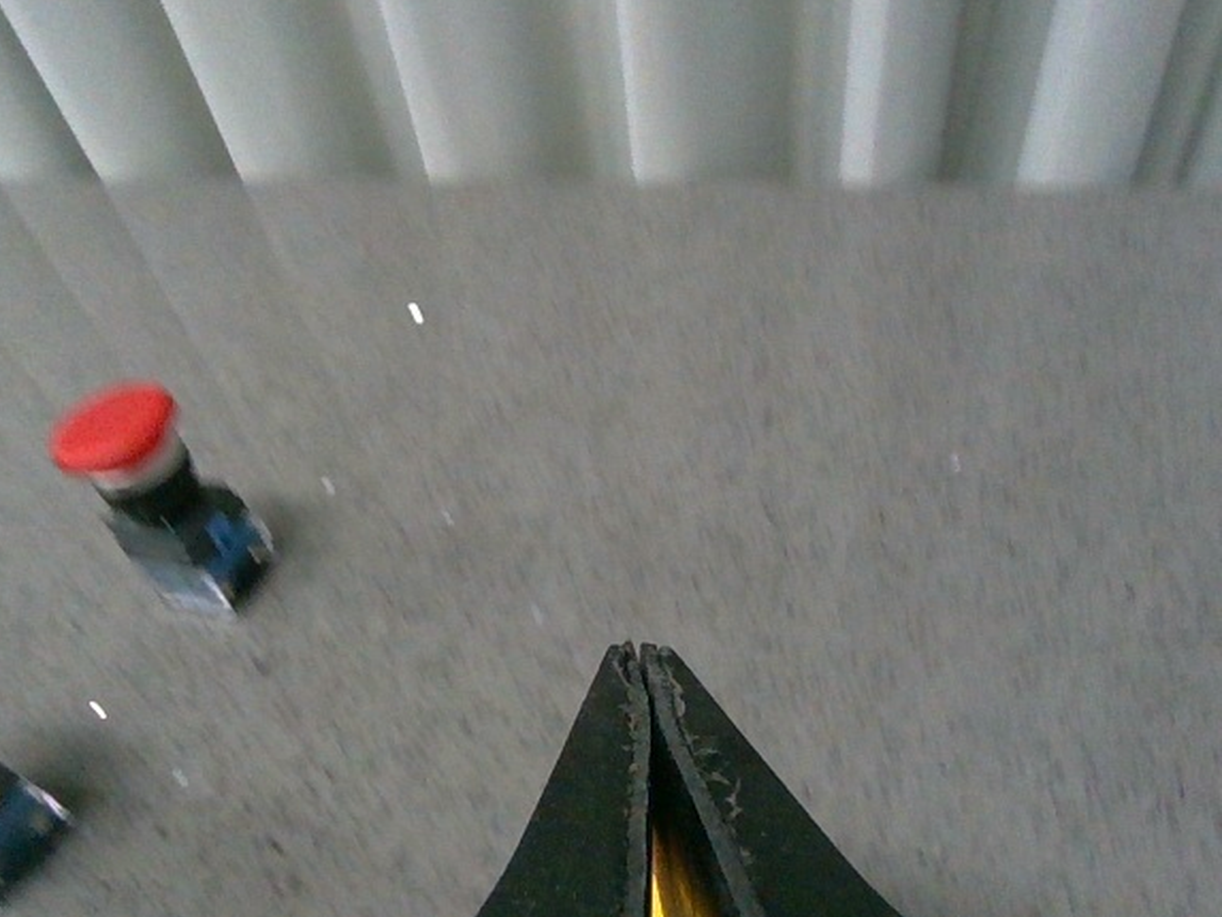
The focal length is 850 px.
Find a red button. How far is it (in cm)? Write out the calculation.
Position in the image: (116, 427)
Edge pixels: (53, 460), (173, 400)
Apparent span = √((173 − 53)² + (460 − 400)²) = 134 px
Real span ≈ 3.7 cm
Depth = focal length × real span / apparent span = 850 × 3.7 / 134 = 23.5 cm
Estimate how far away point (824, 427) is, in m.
0.305
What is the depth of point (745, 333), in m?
0.353
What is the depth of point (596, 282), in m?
0.400
